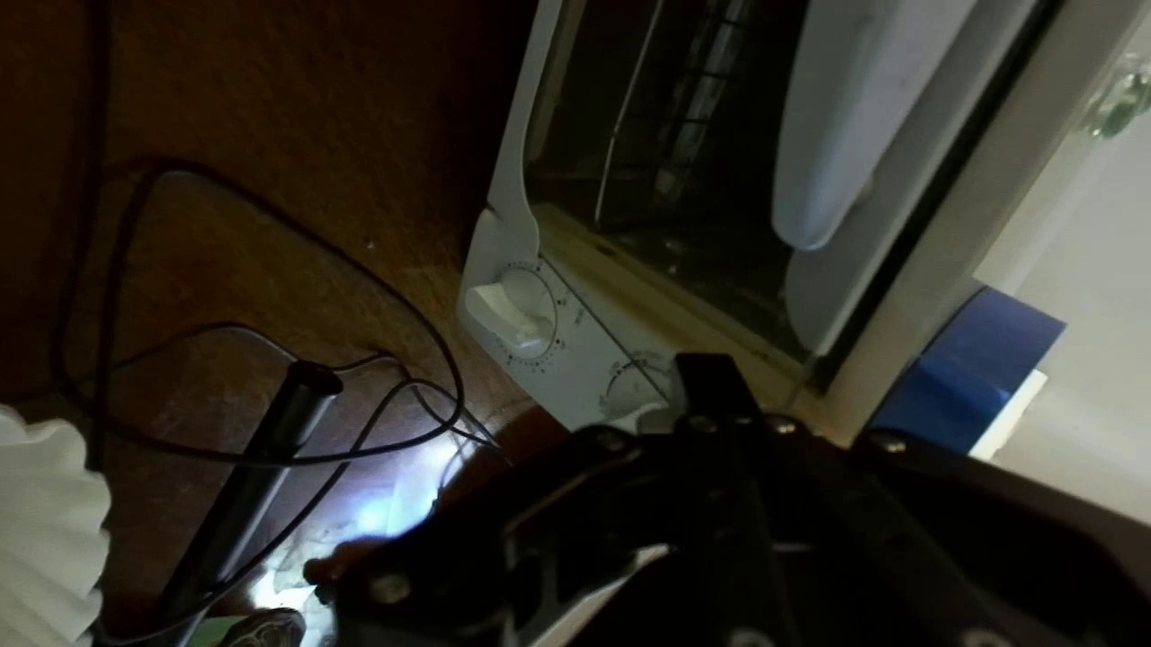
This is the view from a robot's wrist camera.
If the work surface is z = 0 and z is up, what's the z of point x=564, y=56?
~3.2 cm
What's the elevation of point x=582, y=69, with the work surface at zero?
~3.3 cm
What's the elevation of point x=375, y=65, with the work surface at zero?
~0.0 cm
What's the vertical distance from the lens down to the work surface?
~22.3 cm
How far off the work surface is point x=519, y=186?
~3.8 cm
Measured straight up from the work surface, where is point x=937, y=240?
~18.9 cm
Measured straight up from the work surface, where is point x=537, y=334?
~8.0 cm
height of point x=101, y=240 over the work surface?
~0.0 cm
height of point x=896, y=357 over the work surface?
~19.7 cm
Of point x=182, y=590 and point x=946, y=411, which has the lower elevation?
point x=182, y=590
